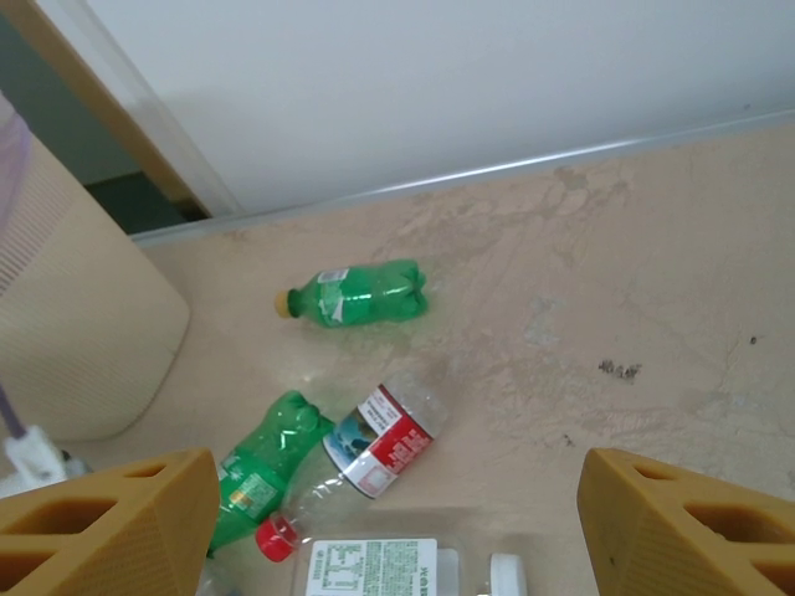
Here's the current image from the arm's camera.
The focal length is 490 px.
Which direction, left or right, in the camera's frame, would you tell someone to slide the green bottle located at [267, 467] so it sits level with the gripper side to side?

right

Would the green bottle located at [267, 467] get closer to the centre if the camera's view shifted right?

no

